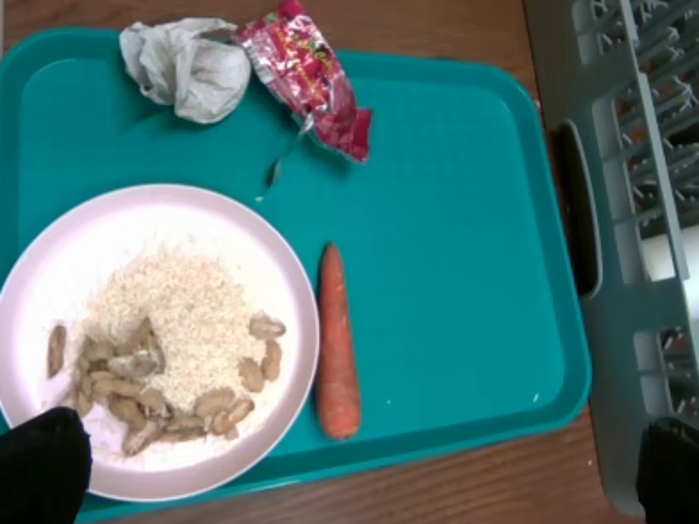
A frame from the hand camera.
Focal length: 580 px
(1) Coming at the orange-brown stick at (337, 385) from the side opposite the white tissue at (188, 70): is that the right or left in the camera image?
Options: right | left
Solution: right
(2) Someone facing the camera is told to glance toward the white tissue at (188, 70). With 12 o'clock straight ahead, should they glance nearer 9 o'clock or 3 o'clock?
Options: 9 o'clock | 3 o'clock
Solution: 3 o'clock
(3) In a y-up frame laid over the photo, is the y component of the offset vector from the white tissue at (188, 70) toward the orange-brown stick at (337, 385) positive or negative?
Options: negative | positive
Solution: negative
